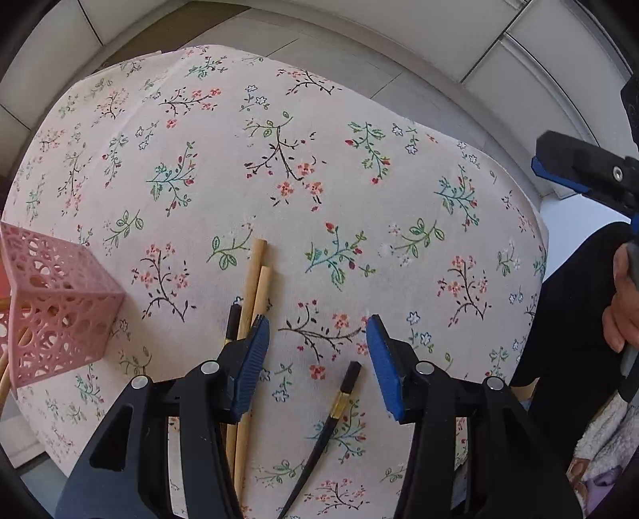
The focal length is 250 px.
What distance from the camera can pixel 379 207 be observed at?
0.162 meters

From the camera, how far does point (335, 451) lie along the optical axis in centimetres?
13.9

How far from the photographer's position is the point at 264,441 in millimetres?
135

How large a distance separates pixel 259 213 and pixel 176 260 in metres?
0.064

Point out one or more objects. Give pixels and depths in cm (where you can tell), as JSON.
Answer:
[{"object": "black chopstick", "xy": [333, 415], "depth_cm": 14.0}, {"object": "floral tablecloth", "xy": [319, 179], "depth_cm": 16.0}, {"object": "pink perforated holder", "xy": [55, 311]}]

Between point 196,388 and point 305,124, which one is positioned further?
point 305,124

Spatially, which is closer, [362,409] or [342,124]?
[362,409]

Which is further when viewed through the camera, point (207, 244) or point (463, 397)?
point (207, 244)

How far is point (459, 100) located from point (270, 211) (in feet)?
2.159

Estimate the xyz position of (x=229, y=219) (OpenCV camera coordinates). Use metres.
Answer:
(-0.058, -0.026, 0.150)

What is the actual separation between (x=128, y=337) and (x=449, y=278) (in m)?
0.239

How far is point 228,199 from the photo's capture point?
0.152 metres

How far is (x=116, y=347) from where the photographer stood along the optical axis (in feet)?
0.426

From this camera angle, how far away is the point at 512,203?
0.613 ft

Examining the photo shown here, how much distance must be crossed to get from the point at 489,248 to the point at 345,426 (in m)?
0.178

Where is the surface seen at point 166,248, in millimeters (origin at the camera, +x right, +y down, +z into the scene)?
(-103, -8, 143)

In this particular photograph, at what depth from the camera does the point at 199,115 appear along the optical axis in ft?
0.513

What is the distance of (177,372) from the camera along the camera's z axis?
0.441ft
